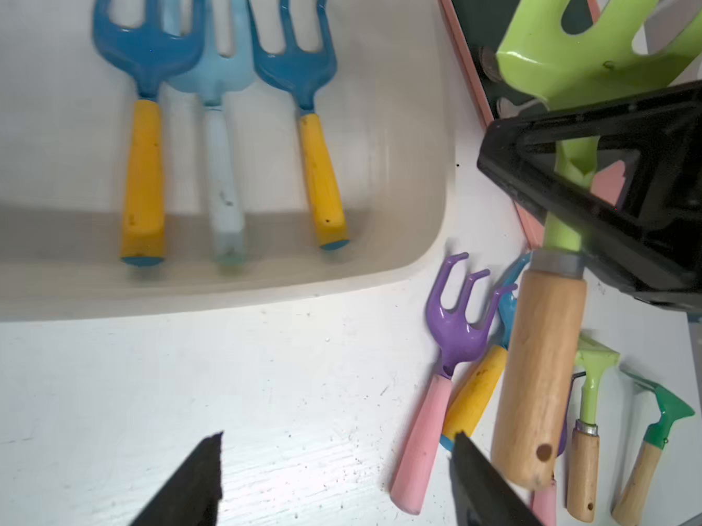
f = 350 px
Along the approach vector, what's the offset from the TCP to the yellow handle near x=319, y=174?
20.9 cm along the approach axis.
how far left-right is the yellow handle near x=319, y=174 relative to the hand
From here, 1.3 cm left.
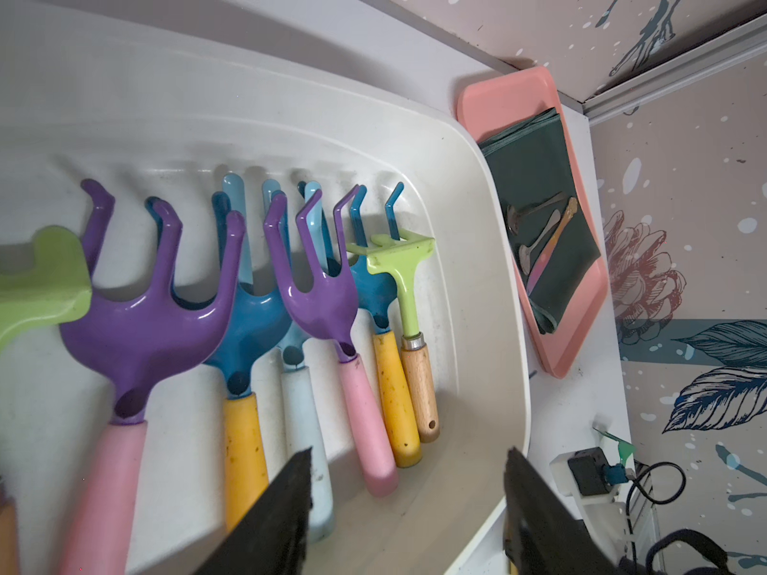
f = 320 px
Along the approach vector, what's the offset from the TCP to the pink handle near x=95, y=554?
1.2 cm along the approach axis.
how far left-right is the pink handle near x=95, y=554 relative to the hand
From here, 13.6 cm left.
